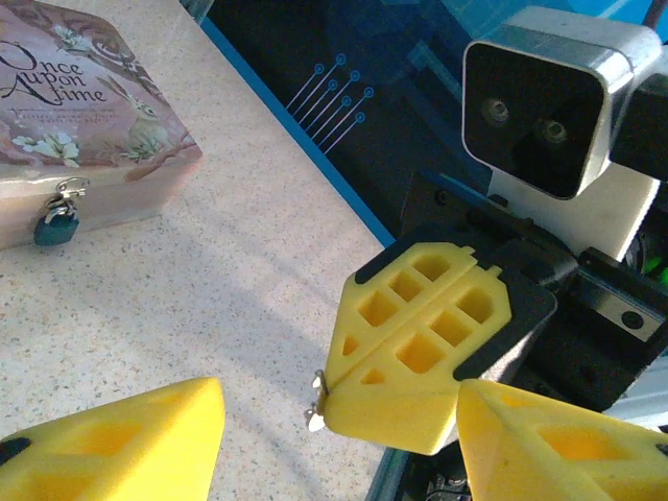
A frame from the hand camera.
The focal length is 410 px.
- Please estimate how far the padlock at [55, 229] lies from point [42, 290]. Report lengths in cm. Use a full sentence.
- Point [42, 290] lies at a distance from the padlock at [55, 229] of about 4.7 cm.
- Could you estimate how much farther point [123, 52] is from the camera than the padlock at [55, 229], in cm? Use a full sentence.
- Compared with the padlock at [55, 229], point [123, 52] is farther from the lens by 8.3 cm.
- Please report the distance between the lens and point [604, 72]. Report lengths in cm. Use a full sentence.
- Relative to the camera, point [604, 72] sits at a depth of 9.2 cm.
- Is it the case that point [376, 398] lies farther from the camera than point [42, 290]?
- No.
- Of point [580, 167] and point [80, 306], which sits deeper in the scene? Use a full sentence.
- Of point [580, 167] and point [80, 306], the more remote from the camera is point [80, 306].
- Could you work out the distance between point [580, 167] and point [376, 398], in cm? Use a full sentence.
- Taking depth into account, point [580, 167] and point [376, 398] are 8.3 cm apart.
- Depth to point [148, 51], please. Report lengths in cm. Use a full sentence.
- The image puts point [148, 51] at a depth of 55.3 cm.
